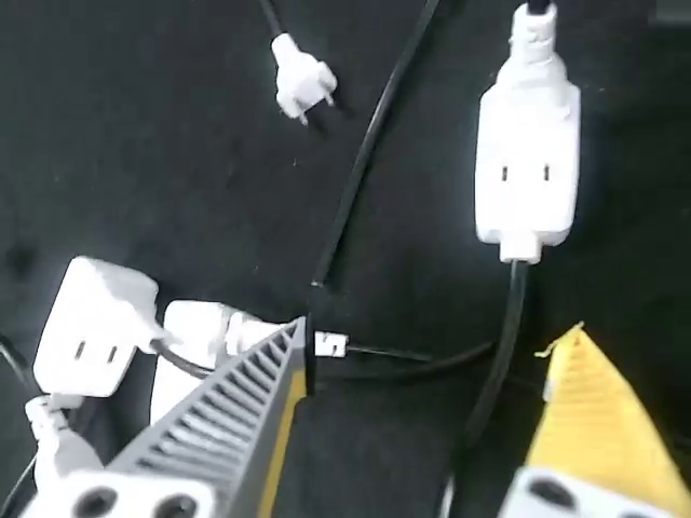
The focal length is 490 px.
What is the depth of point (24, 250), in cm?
23.7
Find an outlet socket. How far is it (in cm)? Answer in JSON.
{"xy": [527, 162], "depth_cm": 15.2}
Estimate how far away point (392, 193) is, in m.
0.188
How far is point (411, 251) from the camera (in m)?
0.178
